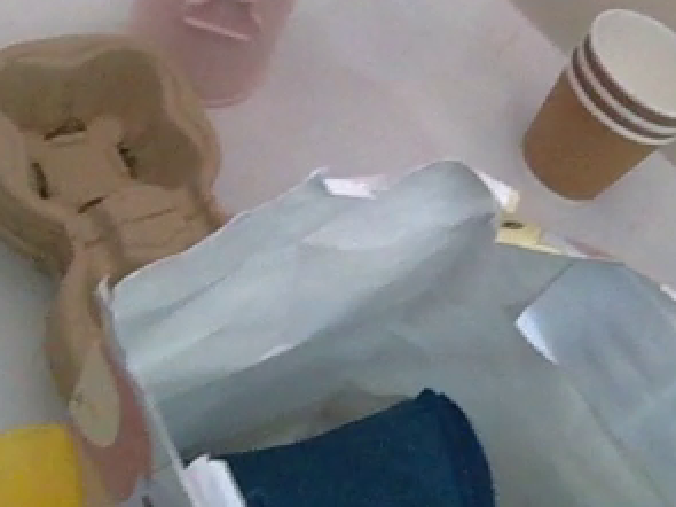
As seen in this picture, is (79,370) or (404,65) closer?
(79,370)

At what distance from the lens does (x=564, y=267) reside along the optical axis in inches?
8.87

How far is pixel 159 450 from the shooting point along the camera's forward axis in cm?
16.1

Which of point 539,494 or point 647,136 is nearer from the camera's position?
point 539,494

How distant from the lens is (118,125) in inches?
18.26

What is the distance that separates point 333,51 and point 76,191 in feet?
0.80

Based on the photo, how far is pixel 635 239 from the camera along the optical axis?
0.63 metres

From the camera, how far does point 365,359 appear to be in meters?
0.28

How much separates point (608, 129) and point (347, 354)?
334 mm

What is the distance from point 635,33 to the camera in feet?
1.82

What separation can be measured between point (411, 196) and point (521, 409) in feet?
0.28

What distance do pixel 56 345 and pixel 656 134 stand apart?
364mm

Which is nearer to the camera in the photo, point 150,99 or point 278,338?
point 278,338

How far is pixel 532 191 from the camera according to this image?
0.61m

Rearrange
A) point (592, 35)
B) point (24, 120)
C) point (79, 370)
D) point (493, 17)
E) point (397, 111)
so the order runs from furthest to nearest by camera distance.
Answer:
point (493, 17)
point (397, 111)
point (592, 35)
point (24, 120)
point (79, 370)

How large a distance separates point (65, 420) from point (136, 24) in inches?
9.15

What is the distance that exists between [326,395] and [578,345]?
0.281 feet

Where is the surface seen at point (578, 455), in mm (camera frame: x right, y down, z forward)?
(67, 55, 255)

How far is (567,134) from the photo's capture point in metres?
0.57

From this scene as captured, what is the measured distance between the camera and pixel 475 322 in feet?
0.83

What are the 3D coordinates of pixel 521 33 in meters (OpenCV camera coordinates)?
(0.149, -0.178, 0.711)

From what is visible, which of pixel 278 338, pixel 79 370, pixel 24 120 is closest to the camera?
pixel 278 338

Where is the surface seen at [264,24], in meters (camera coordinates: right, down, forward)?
(-0.041, -0.129, 0.499)
